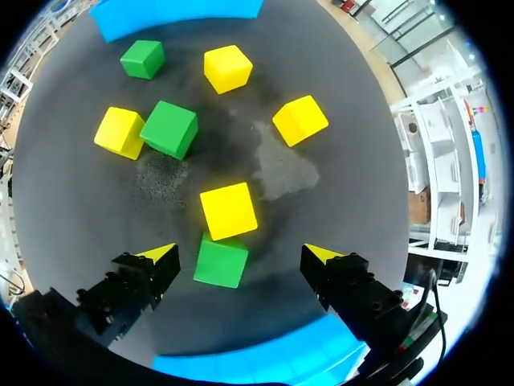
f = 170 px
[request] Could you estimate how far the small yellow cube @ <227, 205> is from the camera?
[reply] Roughly 9.7 cm.
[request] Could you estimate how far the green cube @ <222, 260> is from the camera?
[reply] Roughly 9.4 cm.
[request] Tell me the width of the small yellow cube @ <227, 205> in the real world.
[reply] roughly 2.8 cm
